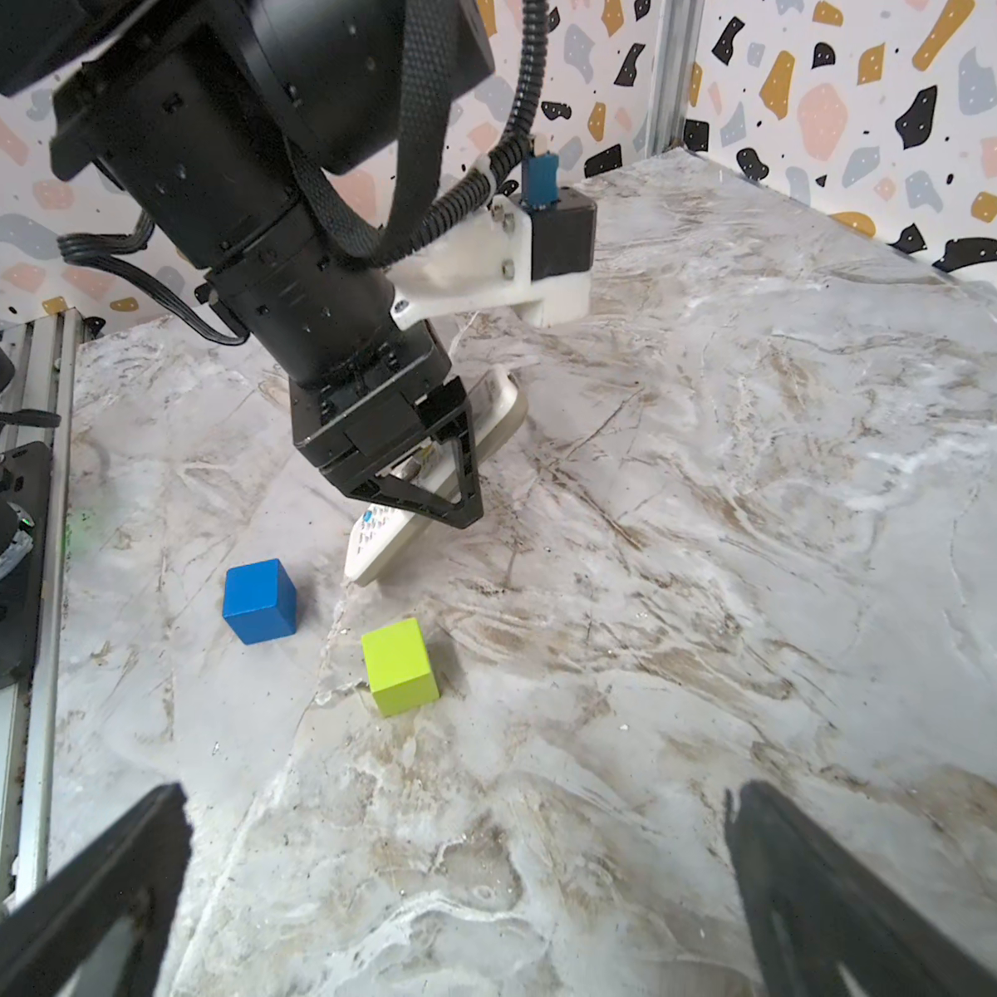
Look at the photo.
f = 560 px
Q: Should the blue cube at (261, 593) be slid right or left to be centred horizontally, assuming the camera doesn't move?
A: Right.
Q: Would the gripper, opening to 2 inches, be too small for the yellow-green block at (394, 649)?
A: No.
